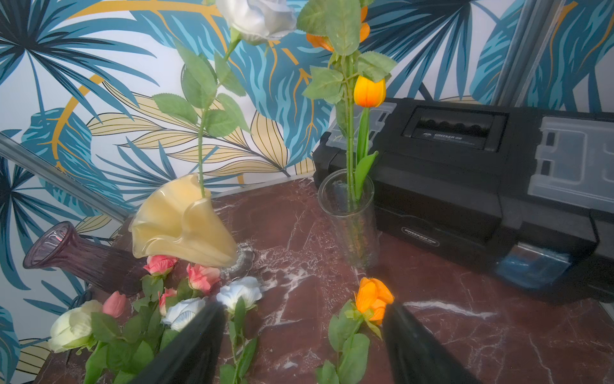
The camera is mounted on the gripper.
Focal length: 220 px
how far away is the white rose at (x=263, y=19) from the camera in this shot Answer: Estimated at 0.187 m.
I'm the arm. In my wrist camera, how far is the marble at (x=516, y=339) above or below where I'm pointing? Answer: Looks like 0.229 m down.
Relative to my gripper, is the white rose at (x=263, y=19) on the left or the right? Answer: Left for the white rose at (x=263, y=19).
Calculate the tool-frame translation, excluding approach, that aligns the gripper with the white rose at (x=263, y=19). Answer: Go 0.035 m left and 0.127 m up.
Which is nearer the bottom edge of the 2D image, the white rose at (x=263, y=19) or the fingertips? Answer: The fingertips are nearer the bottom of the 2D image than the white rose at (x=263, y=19).
